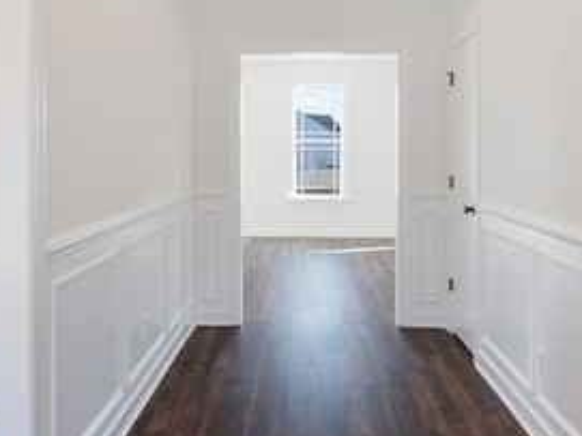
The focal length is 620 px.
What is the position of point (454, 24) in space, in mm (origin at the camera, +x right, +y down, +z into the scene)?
(1205, -1436, 4440)

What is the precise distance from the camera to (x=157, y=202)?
12.0ft

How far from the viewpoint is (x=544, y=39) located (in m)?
2.77

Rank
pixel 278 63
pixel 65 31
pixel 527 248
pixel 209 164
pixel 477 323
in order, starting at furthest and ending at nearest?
pixel 278 63 > pixel 209 164 > pixel 477 323 > pixel 527 248 > pixel 65 31

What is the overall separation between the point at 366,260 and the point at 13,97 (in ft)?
19.8

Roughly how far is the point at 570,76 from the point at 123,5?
2.04m

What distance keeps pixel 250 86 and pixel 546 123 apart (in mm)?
7074

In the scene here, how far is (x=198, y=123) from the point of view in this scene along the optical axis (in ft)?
15.6

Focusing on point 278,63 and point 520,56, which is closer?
point 520,56

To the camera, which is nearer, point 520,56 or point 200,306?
point 520,56

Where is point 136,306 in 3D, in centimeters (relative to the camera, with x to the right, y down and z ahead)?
(-80, 44, 323)

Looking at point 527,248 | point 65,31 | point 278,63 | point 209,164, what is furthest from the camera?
point 278,63

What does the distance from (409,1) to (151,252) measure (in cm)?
273

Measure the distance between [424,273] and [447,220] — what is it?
0.45 m

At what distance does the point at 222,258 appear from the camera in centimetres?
483

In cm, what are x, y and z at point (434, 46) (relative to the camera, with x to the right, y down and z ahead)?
(110, -133, 462)

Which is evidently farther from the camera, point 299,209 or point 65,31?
point 299,209

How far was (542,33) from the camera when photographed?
279cm

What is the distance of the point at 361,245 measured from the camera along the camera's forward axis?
28.8 feet

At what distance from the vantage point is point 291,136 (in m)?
9.56

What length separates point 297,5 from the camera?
4647mm

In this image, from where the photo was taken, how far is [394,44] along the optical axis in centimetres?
464

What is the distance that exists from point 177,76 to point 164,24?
19.5 inches
